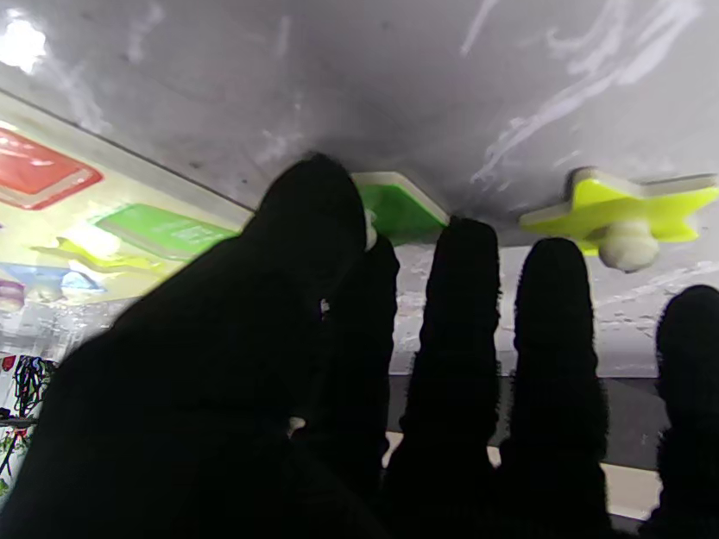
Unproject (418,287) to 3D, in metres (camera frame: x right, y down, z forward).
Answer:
(0.024, 0.007, 0.187)

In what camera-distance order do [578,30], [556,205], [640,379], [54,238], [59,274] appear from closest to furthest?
[578,30] < [556,205] < [54,238] < [59,274] < [640,379]

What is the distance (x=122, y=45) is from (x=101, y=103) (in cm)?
2.0

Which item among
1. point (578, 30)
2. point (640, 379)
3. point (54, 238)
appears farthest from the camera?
point (640, 379)

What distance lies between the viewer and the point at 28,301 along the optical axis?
11.54 inches

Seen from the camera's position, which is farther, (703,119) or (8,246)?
(8,246)

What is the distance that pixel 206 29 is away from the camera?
0.243 feet

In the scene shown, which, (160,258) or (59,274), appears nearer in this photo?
(160,258)

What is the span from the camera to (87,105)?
0.320 ft

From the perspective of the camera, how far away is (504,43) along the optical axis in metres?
0.068

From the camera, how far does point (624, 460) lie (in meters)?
0.373

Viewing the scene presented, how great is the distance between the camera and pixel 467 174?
10.4 cm

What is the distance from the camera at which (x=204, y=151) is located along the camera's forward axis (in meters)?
0.109

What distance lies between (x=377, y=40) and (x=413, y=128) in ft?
0.072

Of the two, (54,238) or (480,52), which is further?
(54,238)

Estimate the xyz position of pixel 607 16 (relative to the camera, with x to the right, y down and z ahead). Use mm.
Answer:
(34, -34, 61)

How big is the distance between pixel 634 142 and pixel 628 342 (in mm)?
211

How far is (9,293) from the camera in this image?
27.8 cm

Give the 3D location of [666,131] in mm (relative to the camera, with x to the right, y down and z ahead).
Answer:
(56, -25, 82)

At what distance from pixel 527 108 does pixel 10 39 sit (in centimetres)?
8.8

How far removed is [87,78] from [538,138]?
0.084 meters

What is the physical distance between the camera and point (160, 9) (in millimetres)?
71

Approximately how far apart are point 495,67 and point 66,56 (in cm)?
7.3
